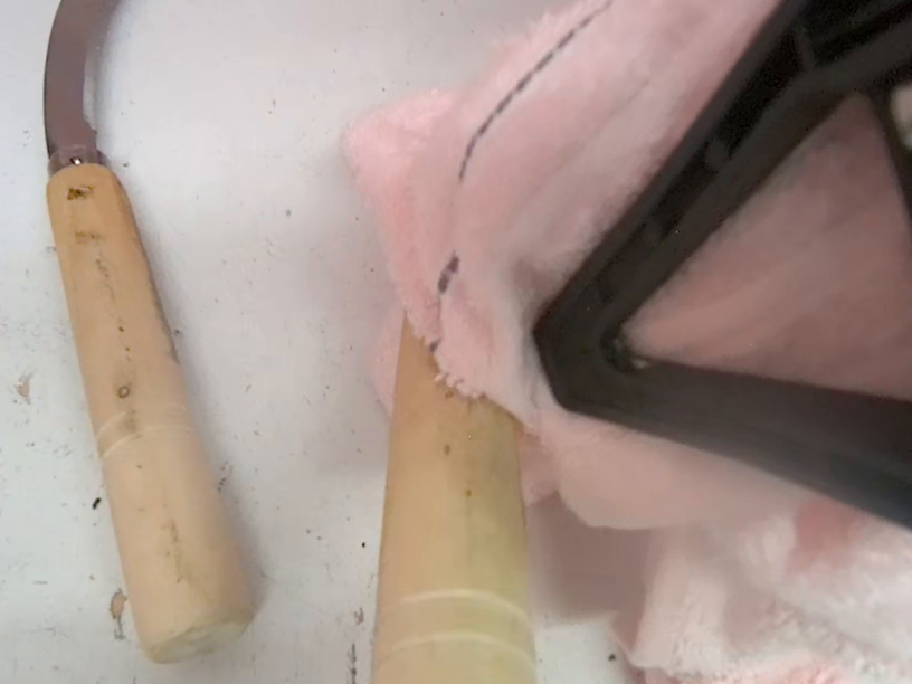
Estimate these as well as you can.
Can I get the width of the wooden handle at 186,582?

about 2.2 centimetres

